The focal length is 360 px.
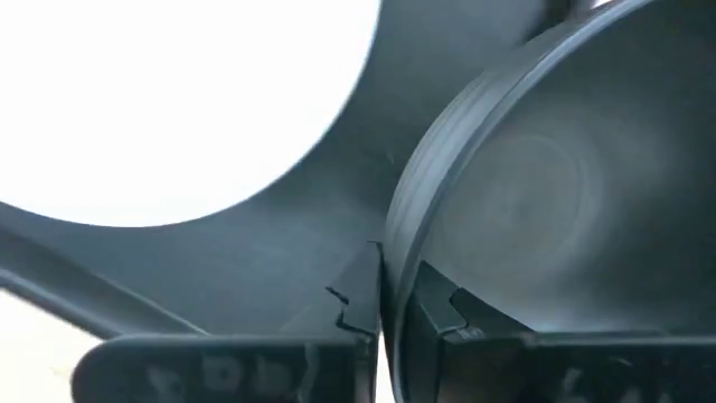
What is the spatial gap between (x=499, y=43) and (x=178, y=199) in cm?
20.3

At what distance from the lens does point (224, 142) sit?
20.3cm

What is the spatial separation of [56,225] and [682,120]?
30.9cm

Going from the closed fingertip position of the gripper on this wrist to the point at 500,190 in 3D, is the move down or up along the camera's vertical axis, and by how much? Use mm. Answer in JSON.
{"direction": "up", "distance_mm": 22}

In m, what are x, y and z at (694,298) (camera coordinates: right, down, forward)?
(0.128, 0.037, 0.137)

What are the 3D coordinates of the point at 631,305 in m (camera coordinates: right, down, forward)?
(0.109, 0.041, 0.143)

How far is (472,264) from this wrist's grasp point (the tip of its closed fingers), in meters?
0.04

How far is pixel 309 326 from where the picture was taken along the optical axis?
0.06 metres

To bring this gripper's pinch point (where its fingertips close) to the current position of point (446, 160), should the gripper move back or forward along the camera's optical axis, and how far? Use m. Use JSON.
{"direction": "back", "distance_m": 0.031}

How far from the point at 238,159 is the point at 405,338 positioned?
151mm

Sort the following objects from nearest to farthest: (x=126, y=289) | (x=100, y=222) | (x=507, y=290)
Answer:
(x=507, y=290)
(x=100, y=222)
(x=126, y=289)

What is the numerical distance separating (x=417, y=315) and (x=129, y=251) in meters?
0.21

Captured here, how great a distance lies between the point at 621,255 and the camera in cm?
14.3

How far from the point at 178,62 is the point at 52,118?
7.7cm

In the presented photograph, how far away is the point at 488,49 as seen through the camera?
212 mm

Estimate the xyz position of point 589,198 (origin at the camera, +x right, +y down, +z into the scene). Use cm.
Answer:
(9.0, -0.1, 14.0)

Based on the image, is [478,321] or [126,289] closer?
[478,321]

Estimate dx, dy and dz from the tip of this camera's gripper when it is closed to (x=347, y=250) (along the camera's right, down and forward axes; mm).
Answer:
(-16, 12, 118)

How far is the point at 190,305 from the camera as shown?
228 millimetres

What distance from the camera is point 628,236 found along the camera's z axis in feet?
0.47

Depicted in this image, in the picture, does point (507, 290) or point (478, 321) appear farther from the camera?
point (507, 290)

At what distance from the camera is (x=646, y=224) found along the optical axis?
5.48 inches

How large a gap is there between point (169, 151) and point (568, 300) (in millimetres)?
210

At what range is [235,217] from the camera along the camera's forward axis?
221mm

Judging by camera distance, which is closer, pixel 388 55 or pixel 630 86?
pixel 630 86

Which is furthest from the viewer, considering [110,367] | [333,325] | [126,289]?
[126,289]

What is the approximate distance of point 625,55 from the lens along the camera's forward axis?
10.8 centimetres
